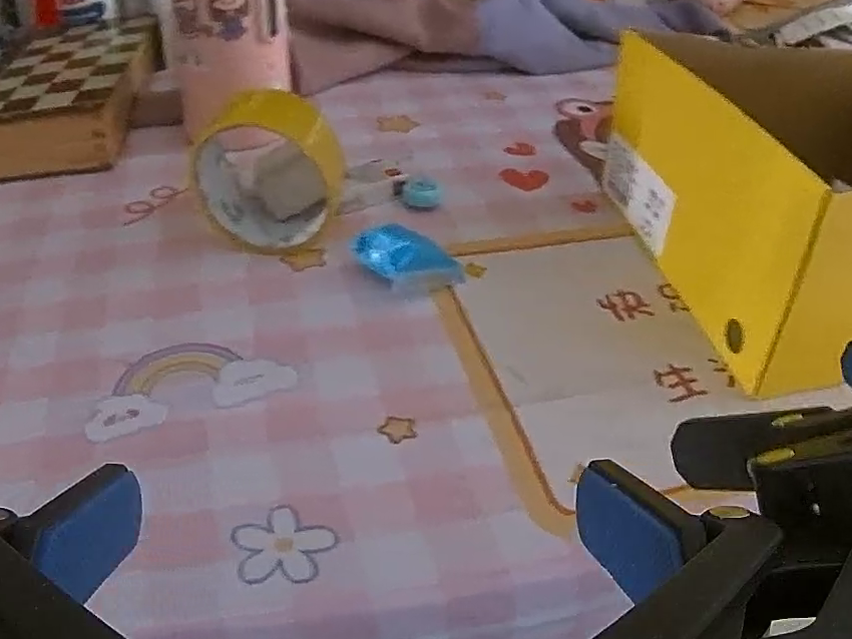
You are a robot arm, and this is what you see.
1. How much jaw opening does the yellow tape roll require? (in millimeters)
89 mm
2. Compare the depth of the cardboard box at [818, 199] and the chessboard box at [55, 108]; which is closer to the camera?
the cardboard box
